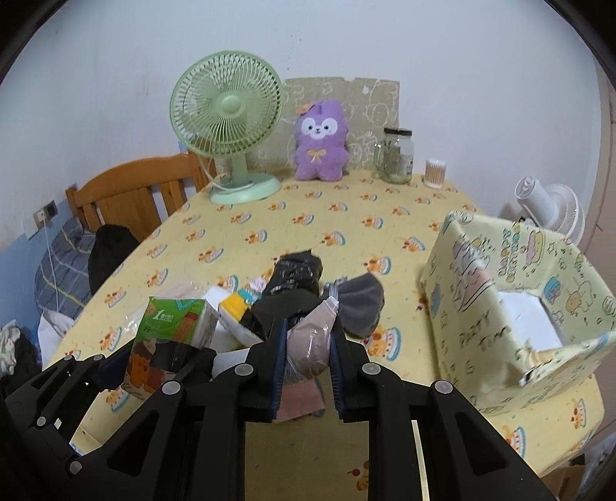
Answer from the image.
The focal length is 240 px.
Ranking the spot at column 282, row 466 and the spot at column 161, row 233 by depth, the farther comes out as the spot at column 161, row 233.
Measured in 3D, the distance from the spot at column 231, row 210 to the spot at column 282, row 466 is 17 inches.
The spot at column 409, row 181 lies at roughly 22 inches from the camera.
Weighing the spot at column 417, row 205 against the spot at column 257, row 63 for camera distance, the nearer is the spot at column 257, row 63.
The depth of the spot at column 238, row 222 is 16 inches.
From the lens, the spot at column 231, row 210 is about 18 inches away.
The spot at column 409, row 181 and the spot at column 417, row 205 sit about 6 inches from each other.
As the crow flies, the spot at column 238, row 222 to the spot at column 161, row 233 is 7 inches.
